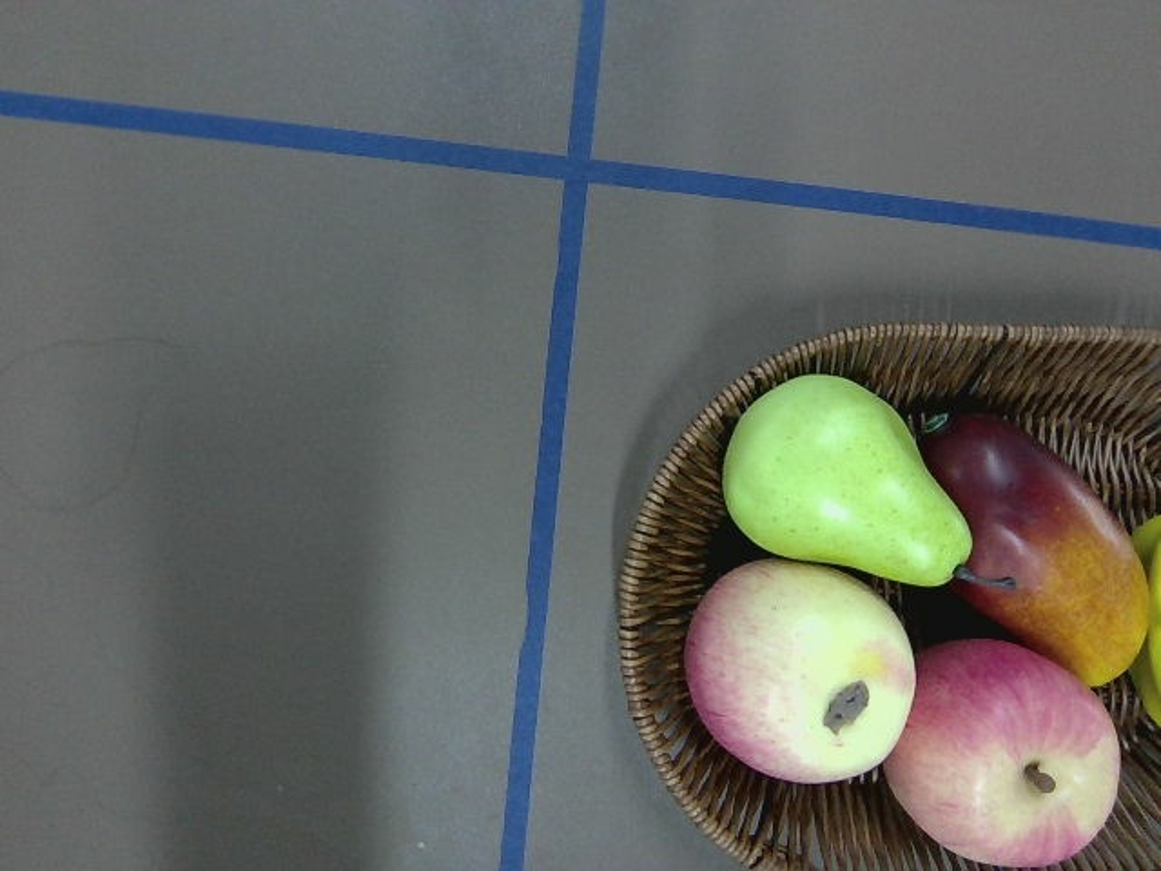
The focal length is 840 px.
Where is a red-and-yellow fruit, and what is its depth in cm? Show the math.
Pixel: (1042, 545)
Edge pixels: (979, 611), (1082, 482)
Span in the image = sqrt((1082 - 979)^2 + (611 - 482)^2) = 165 px
Real span ≈ 6.2 cm
Depth = focal length * real span / span in the image = 840 * 6.2 / 165 = 31.6 cm
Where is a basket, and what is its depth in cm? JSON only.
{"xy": [670, 545], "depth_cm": 34.0}
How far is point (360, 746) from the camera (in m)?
0.354
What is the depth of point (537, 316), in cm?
35.7
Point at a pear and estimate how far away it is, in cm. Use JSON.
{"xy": [839, 478], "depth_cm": 29.9}
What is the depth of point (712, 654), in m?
0.311
